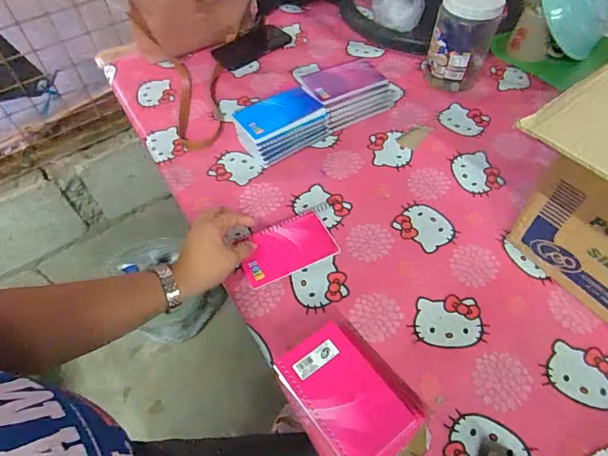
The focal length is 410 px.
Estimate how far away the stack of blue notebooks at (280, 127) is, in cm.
68.3
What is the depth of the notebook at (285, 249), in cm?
57.8
